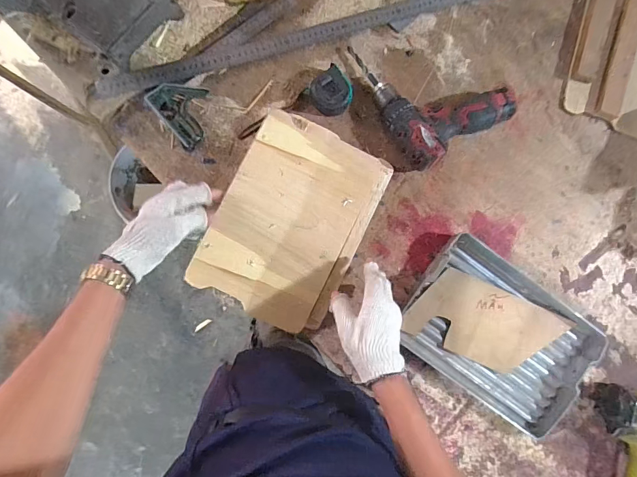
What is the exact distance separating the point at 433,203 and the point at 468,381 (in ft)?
0.940

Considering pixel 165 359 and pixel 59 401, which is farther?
pixel 165 359

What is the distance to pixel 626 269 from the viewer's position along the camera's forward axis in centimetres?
59.5

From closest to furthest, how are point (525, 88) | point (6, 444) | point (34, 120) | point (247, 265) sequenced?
1. point (6, 444)
2. point (247, 265)
3. point (525, 88)
4. point (34, 120)

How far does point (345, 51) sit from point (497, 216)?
36.2 centimetres

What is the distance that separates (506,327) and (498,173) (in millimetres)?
252

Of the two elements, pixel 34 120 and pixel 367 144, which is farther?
pixel 34 120

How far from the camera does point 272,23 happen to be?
597mm

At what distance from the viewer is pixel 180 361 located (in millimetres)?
1282

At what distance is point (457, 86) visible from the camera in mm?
605

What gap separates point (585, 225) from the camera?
598 millimetres

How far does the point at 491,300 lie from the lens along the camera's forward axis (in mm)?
573

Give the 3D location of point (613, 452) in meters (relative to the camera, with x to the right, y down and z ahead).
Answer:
(0.472, 0.343, 0.562)

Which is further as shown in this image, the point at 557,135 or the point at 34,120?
the point at 34,120

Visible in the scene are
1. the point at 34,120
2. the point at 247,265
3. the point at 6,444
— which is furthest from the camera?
the point at 34,120

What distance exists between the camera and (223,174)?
59.1 centimetres

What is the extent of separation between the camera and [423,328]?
0.571m

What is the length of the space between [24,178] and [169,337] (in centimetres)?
65.8

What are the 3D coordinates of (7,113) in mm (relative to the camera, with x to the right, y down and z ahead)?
(-939, -382, 1229)

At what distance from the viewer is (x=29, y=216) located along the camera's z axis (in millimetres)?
1252

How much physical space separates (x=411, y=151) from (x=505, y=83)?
223mm

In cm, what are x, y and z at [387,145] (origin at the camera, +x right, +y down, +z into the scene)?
(11.2, -14.8, 59.3)

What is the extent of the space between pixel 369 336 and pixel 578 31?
24.79 inches
